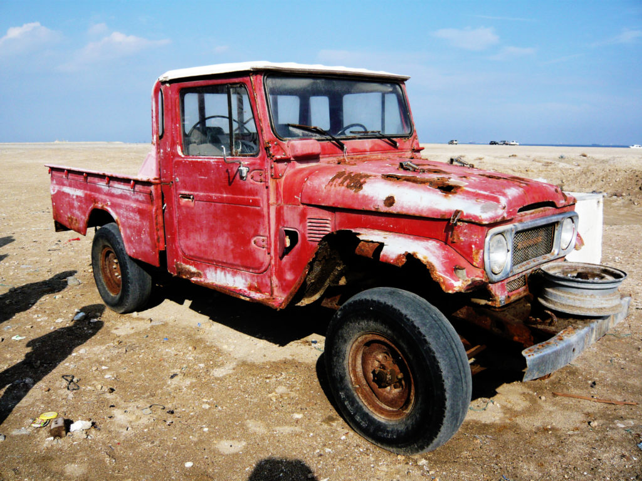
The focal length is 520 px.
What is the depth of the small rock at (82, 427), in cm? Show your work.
Edge pixels: (69, 427), (92, 423)
True size ≈ 12.3 cm
Size in pixels = √((92 − 69)² + (427 − 423)²) = 23 px
Distance = focal length × true size / size in pixels = 520 × 12.3 / 23 = 278.1 cm
